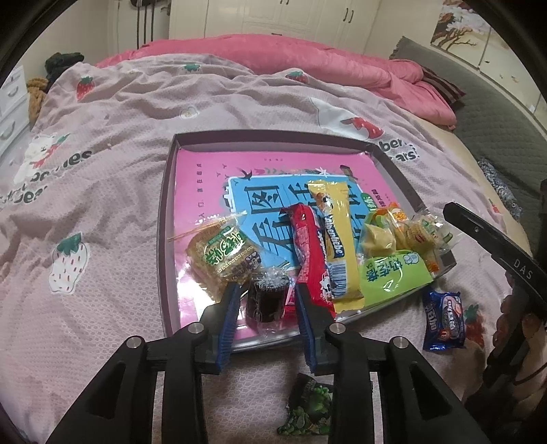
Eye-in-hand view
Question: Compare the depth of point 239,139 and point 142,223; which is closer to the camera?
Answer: point 142,223

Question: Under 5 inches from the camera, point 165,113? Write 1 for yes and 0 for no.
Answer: 0

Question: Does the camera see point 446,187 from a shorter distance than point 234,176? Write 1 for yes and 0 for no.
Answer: 0

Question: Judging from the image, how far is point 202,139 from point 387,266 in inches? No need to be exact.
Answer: approx. 10 inches

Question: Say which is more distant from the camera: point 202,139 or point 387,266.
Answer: point 202,139

